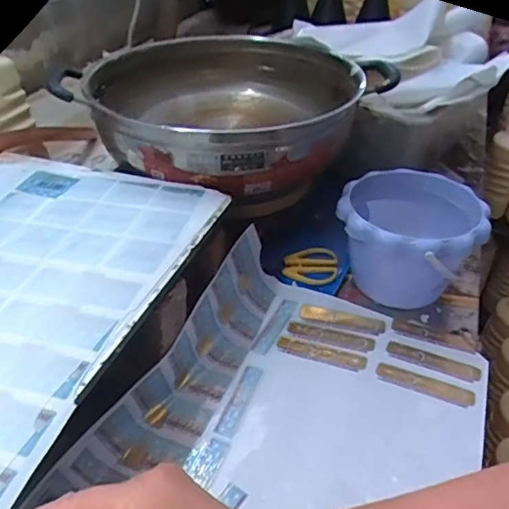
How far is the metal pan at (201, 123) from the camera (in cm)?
64.5
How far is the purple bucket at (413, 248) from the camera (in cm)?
60.9
